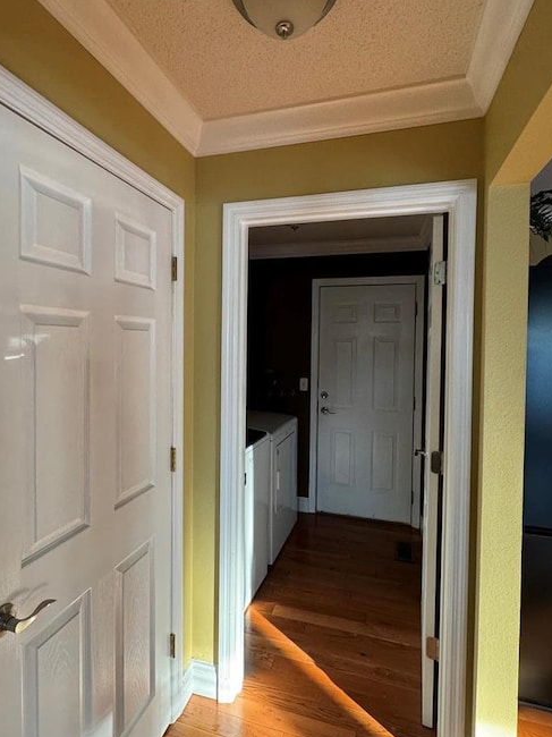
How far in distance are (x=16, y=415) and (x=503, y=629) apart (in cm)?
155

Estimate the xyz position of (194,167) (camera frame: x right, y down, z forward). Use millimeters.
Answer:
(-342, -844, 1664)

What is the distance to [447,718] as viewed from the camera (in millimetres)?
1490

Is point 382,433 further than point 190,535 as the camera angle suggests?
Yes

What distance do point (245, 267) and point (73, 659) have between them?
4.55 feet

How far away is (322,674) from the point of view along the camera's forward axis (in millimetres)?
1913

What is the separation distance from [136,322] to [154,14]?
0.85 metres

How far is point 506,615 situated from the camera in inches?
52.6

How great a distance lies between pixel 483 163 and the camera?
1359 mm

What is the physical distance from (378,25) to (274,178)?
60 cm

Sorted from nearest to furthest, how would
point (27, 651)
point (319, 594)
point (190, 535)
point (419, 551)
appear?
point (27, 651) → point (190, 535) → point (319, 594) → point (419, 551)

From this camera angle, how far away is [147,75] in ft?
4.11

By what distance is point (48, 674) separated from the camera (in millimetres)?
1015

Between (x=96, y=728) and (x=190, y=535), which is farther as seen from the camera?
(x=190, y=535)

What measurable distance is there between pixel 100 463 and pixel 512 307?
52.2 inches

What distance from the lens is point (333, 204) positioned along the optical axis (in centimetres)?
151

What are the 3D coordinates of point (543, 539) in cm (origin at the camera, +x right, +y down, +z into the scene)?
(108, 68, 170)

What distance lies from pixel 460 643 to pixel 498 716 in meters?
0.20

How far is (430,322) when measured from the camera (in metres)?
1.65

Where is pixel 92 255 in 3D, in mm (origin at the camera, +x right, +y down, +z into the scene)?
(-508, -314, 1103)

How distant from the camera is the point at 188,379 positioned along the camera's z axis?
5.53 feet

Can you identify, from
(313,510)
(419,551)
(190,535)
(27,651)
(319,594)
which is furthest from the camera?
(313,510)

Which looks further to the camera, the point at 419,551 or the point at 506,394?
the point at 419,551
